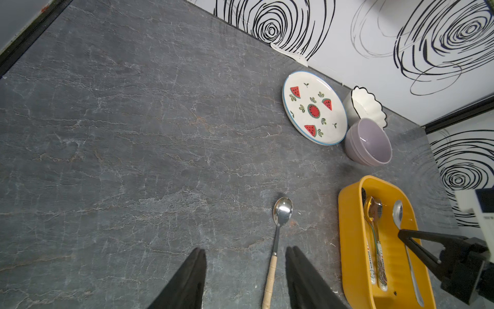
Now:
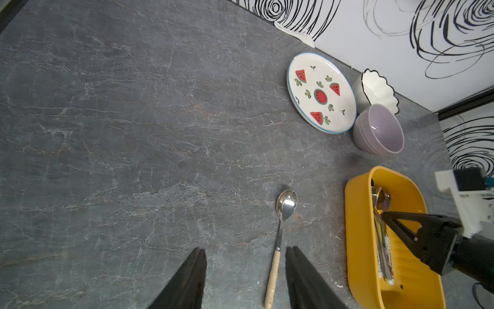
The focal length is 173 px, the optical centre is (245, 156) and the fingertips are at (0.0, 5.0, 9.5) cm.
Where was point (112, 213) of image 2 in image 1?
[119, 217]
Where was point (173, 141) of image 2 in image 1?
[177, 151]
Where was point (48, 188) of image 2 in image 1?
[61, 193]
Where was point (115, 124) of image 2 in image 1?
[125, 134]
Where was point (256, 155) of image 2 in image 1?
[254, 165]
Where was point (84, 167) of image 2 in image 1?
[94, 174]
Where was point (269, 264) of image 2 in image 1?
[267, 269]
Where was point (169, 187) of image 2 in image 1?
[172, 193]
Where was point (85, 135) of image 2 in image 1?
[96, 145]
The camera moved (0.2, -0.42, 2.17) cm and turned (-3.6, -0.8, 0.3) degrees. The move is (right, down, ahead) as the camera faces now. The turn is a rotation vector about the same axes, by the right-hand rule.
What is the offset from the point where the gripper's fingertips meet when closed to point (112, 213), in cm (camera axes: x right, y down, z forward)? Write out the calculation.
Match in image 1: (119, 217)
Lens distortion: small
Corrected for the turn = (119, 217) rotated by (3.6, 0.8, -0.3) degrees = (125, 205)
Shift in x = 125 - 112 = 13 px
Pixels from centre = 125 - 245 = -120 px
Depth = (focal length · move right - pixels from centre · move ahead) / shift = (173 · 0.2 - (-120) · 2.17) / 13 = (34.6 - (-260.4)) / 13 = 295 / 13 = 22.7 cm
Right of the camera ≈ -17.4 cm
Down from the camera ≈ 7.0 cm
Offset = (right, down, depth) - fingertips = (-17.4, 7.0, 22.7) - (0.0, 5.0, 9.5) = (-17.4, 2.0, 13.2) cm
Between the fingers? no
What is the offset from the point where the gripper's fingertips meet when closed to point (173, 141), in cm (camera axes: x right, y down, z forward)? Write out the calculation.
Match in image 1: (177, 151)
Lens distortion: small
Corrected for the turn = (177, 151) rotated by (3.6, 0.8, -0.3) degrees = (179, 140)
Shift in x = 179 - 173 = 6 px, too small to triangulate
Estimated depth ≈ 27.3 cm
Right of the camera ≈ -11.4 cm
Down from the camera ≈ -2.2 cm
Offset = (right, down, depth) - fingertips = (-11.4, -2.2, 27.3) - (0.0, 5.0, 9.5) = (-11.4, -7.2, 17.8) cm
Between the fingers? no
